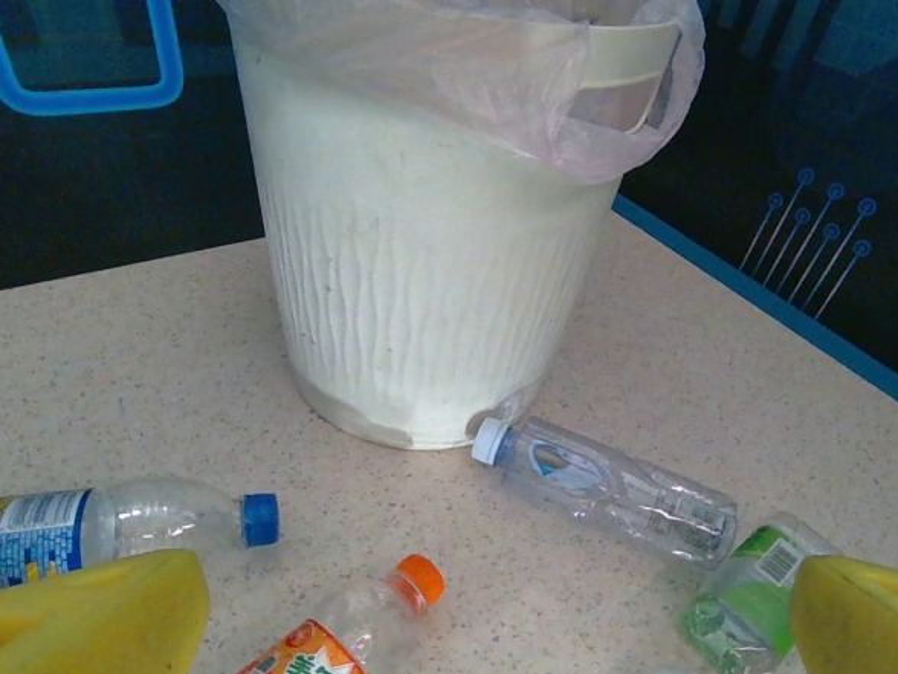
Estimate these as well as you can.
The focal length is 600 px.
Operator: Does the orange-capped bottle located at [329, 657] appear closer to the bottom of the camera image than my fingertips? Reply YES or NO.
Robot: YES.
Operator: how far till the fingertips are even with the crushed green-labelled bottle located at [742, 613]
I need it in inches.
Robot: Estimated 6.4 in.
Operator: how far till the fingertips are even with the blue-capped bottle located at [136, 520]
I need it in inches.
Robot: Estimated 6.9 in.
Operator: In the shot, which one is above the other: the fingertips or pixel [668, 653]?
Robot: In the shot, the fingertips are above pixel [668, 653].
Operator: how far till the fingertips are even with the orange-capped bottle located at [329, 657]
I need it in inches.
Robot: Estimated 4.5 in.
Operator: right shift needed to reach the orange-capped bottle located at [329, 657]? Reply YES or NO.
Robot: NO.
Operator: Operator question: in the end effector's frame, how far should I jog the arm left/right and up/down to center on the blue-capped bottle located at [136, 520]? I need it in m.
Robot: The alignment correction needed for the blue-capped bottle located at [136, 520] in the gripper frame is 0.196 m to the left and 0.147 m down.
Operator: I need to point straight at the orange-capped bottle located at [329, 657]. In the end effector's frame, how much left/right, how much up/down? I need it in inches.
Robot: Go 3.1 in to the left and 6.8 in down.
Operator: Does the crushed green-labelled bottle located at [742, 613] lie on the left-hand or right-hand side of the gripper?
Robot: Right, judging by the image.
